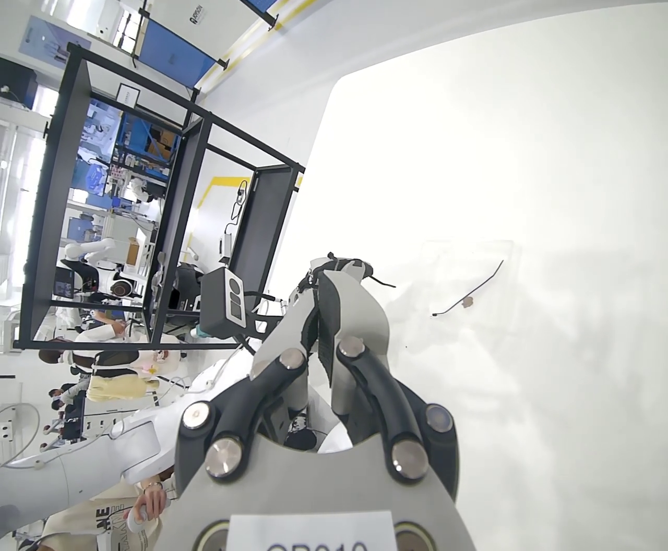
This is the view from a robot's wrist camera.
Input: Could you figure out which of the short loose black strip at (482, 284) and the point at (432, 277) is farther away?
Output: point at (432, 277)
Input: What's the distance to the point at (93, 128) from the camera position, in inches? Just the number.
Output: 128.0
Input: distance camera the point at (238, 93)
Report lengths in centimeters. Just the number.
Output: 314.8
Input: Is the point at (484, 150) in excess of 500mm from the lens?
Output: No.
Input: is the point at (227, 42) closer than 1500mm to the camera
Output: No.
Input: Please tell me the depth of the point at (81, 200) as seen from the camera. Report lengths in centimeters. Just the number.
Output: 335.7
